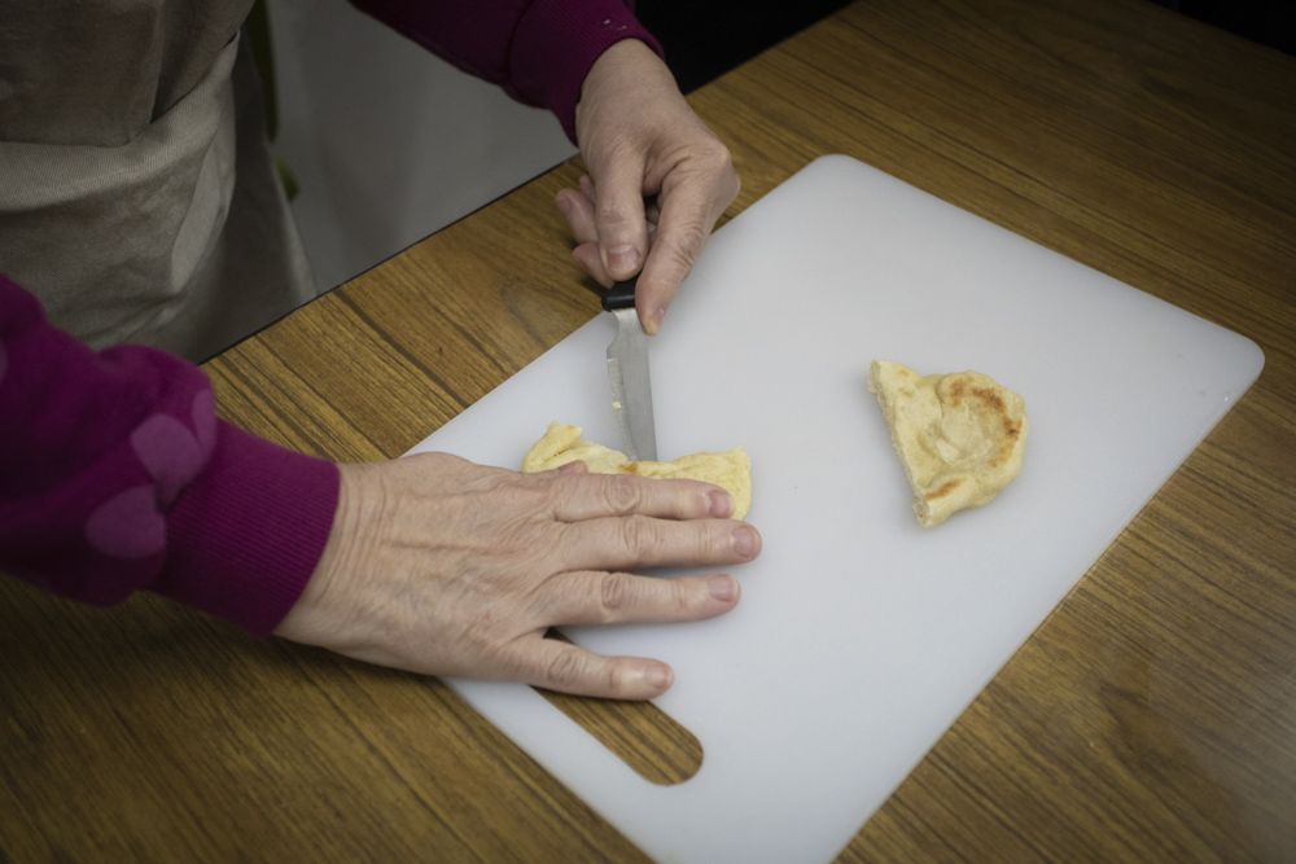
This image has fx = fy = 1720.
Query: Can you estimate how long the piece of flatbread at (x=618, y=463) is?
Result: Approximately 9.2 cm.
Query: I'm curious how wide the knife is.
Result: Approximately 1.7 cm.
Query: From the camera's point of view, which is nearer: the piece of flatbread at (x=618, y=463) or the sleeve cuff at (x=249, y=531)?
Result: The sleeve cuff.
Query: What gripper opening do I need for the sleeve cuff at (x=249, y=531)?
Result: Approximately 6.6 cm.
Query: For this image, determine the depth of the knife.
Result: Approximately 75.0 cm.
